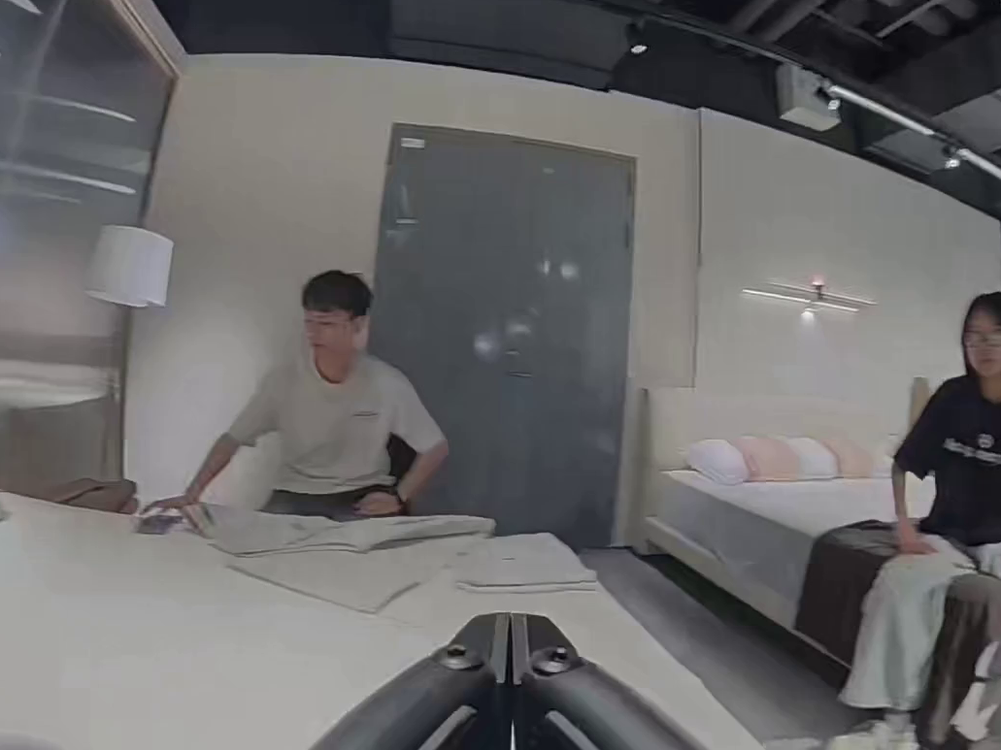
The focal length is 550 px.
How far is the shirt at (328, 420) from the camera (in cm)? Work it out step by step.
Physical size ≈ 48.8 cm
Edge pixels: (283, 364), (380, 484)
Size in pixels = √((380 − 283)² + (484 − 364)²) = 154 px
Depth = focal length × physical size ÷ size in pixels = 550 × 48.8 ÷ 154 = 174.3 cm
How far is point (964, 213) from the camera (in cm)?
380.8
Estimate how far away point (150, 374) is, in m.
2.527
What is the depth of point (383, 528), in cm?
124.0
